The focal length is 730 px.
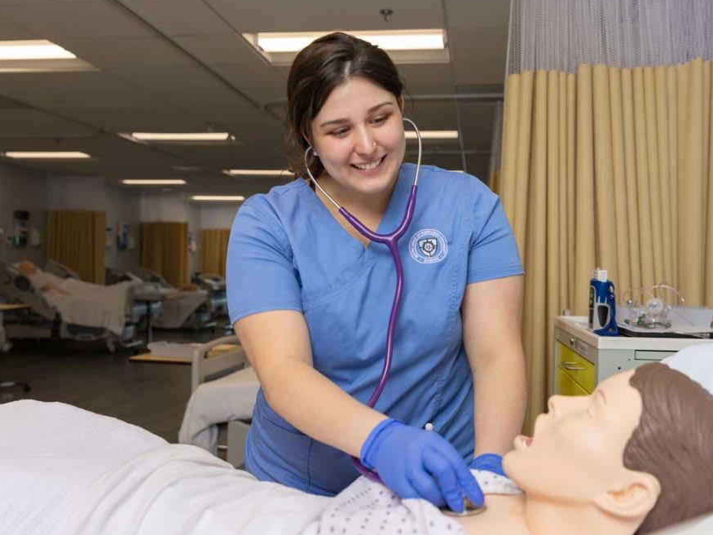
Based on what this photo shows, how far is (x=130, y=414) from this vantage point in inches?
185

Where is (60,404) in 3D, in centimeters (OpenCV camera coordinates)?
(-52, 24, 129)

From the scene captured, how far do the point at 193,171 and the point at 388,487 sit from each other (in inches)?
352

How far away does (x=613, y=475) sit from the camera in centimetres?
76

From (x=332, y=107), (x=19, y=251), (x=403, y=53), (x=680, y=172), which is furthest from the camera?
(x=19, y=251)

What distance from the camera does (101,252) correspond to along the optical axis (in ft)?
33.4

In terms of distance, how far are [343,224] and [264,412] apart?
348 mm

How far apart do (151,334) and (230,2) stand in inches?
234

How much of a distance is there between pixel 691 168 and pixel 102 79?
3854mm

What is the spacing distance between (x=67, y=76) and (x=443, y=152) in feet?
12.3

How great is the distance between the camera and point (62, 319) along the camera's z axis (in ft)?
24.9

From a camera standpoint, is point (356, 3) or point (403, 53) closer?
point (356, 3)

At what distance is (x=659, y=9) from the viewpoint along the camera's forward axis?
8.01ft

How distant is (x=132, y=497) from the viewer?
3.00 ft

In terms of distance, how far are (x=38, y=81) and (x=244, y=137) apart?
2184mm

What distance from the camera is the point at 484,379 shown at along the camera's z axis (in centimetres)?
118

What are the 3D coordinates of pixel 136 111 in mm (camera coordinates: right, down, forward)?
(-1751, -1243, 5835)

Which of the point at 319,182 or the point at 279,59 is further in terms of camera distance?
the point at 279,59

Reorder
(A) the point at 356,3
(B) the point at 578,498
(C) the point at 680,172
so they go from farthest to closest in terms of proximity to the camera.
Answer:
(A) the point at 356,3 > (C) the point at 680,172 > (B) the point at 578,498

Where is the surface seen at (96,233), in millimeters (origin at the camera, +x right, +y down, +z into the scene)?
(-3580, -466, 10116)

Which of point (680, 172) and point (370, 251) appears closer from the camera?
point (370, 251)

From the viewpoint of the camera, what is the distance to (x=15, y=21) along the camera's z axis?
3813mm

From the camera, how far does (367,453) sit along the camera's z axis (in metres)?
0.87
